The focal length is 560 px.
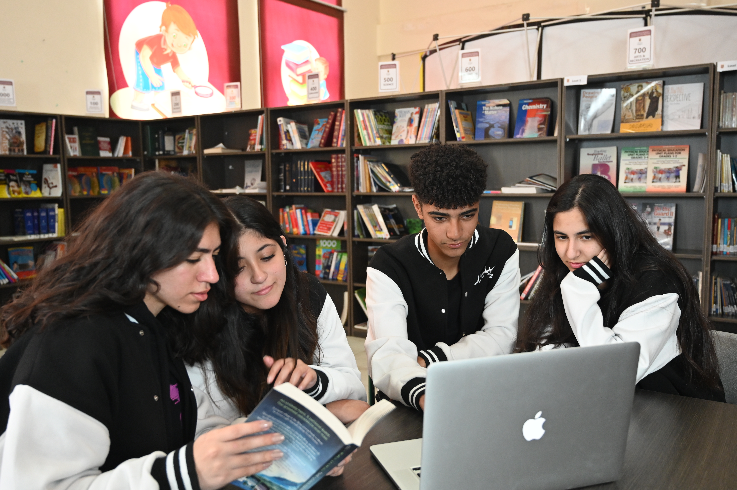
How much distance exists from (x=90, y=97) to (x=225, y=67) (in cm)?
175

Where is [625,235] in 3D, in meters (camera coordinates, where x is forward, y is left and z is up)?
(1.63, -0.75, 0.03)

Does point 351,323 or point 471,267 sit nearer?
point 471,267

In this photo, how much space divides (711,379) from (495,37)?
3675 millimetres

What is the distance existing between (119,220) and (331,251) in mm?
3620

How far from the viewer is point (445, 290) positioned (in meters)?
1.88

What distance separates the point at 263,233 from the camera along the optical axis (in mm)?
1365

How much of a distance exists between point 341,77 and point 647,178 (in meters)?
4.94

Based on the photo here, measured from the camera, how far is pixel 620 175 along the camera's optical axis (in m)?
3.54

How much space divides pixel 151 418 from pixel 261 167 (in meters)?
4.07

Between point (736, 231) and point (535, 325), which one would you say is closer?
point (535, 325)

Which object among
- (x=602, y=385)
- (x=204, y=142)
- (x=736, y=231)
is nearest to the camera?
(x=602, y=385)

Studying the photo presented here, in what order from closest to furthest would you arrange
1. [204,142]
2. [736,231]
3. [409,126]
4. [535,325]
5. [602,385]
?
1. [602,385]
2. [535,325]
3. [736,231]
4. [409,126]
5. [204,142]

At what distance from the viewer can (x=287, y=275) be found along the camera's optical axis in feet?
4.80

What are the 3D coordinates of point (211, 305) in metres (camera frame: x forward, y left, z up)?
(1.25, 0.35, -0.14)

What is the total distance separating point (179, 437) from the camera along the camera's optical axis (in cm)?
109

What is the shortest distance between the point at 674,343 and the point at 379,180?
2910 millimetres

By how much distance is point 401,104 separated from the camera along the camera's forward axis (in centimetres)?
431

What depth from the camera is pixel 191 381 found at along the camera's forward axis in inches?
50.2

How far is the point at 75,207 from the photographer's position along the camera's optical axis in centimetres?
493

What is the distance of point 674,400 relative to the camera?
1331 mm

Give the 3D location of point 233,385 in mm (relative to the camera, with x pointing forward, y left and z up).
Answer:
(1296, 313, -326)

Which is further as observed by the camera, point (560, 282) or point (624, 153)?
point (624, 153)
